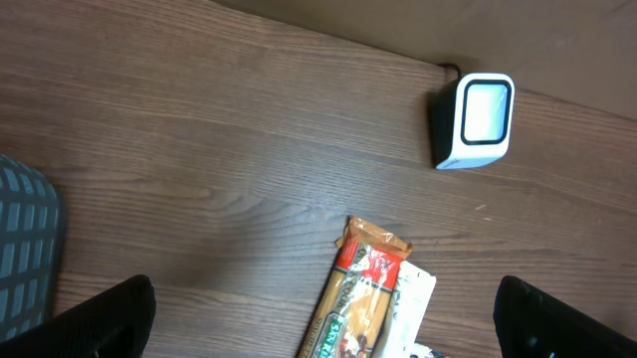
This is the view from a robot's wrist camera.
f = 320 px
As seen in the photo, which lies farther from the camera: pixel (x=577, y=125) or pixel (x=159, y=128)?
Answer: pixel (x=577, y=125)
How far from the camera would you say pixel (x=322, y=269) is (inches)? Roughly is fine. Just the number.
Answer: 17
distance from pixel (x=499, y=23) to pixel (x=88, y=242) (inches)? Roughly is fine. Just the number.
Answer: 23
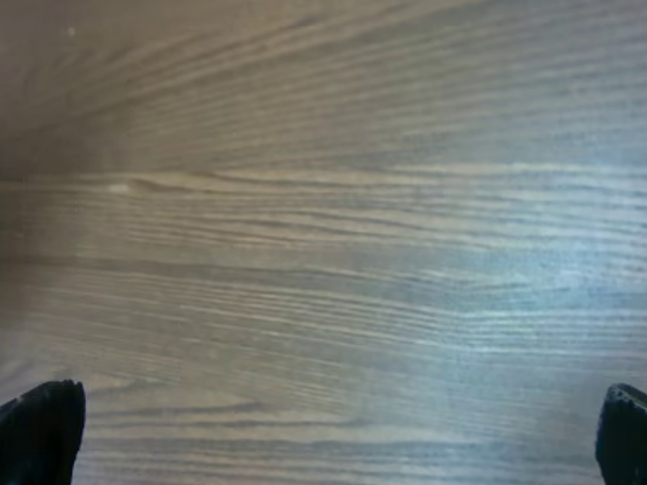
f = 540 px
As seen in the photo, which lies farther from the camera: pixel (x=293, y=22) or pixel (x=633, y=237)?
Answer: pixel (x=293, y=22)
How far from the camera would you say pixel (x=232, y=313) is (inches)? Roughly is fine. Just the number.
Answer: 15
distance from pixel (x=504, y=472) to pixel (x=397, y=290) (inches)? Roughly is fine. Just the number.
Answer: 5
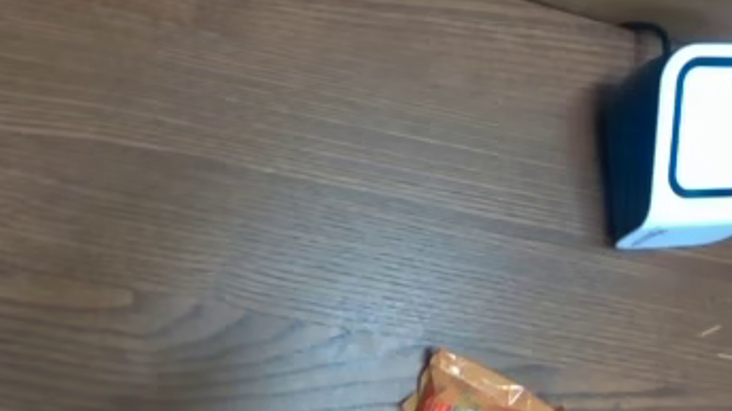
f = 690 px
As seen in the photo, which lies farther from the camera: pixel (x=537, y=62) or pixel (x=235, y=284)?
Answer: pixel (x=537, y=62)
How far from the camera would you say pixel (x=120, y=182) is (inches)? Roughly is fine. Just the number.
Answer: 17
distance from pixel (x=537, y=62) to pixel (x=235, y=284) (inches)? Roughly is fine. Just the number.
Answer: 10
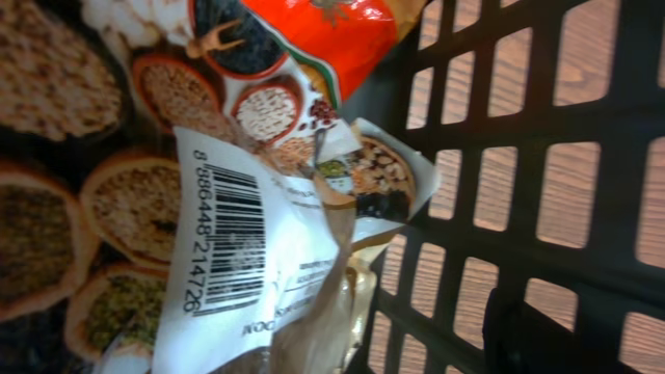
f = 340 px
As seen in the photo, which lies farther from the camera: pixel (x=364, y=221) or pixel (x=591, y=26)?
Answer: pixel (x=591, y=26)
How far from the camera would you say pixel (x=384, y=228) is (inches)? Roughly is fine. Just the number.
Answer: 5
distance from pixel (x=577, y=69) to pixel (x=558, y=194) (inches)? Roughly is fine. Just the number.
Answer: 4
